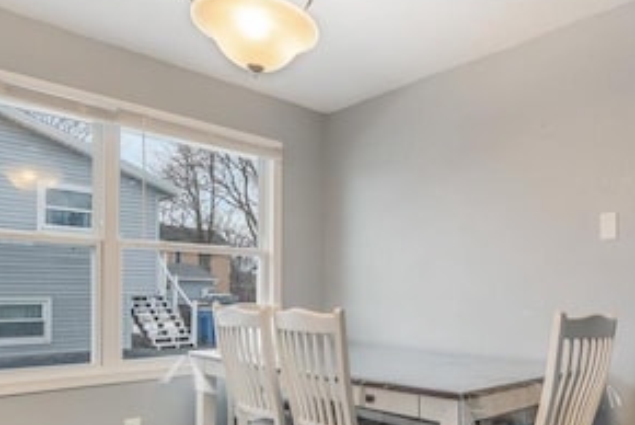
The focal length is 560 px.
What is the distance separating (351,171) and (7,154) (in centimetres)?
181

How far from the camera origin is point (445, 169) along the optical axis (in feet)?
10.2

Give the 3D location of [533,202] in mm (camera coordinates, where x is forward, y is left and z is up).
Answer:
(2597, -1054, 48)

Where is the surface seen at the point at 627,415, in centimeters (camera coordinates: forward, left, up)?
(206, -130, -85)

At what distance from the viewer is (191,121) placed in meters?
3.44

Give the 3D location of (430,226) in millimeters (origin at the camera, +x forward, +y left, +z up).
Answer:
(3157, -661, -89)

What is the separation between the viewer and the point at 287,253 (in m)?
3.78

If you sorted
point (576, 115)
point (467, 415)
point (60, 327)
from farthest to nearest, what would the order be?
1. point (60, 327)
2. point (576, 115)
3. point (467, 415)

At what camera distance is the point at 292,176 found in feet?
12.7

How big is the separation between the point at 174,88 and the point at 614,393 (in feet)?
9.09

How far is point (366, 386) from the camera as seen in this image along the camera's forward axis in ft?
6.51

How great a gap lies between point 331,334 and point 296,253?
1911 millimetres

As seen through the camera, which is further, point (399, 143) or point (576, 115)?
point (399, 143)

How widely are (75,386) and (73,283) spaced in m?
0.51

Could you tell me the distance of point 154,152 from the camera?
3407 mm

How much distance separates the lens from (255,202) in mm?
3803

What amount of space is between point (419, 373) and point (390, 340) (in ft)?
4.01

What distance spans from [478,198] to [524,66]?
0.68 m

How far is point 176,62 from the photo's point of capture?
11.2 feet

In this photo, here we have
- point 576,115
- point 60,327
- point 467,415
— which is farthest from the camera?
point 60,327

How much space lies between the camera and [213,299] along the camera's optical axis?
353cm

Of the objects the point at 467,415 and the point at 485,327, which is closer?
the point at 467,415
